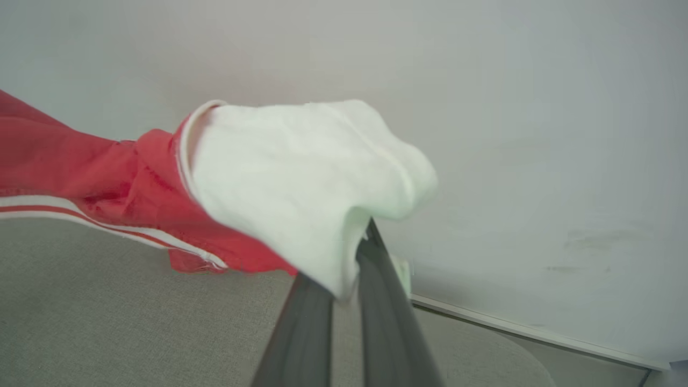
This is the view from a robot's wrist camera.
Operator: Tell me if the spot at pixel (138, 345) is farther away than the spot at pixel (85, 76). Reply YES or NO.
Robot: NO
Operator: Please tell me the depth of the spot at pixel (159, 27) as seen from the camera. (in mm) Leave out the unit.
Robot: 284
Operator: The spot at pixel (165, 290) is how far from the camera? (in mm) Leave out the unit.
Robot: 345
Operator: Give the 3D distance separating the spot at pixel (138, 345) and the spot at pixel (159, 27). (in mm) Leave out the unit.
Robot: 368
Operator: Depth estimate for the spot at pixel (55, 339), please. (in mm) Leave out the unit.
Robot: 288
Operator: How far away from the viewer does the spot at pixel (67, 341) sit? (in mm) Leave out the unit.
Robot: 289
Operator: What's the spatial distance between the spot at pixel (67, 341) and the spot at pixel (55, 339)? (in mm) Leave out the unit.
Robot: 15
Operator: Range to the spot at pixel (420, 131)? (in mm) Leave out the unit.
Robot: 296
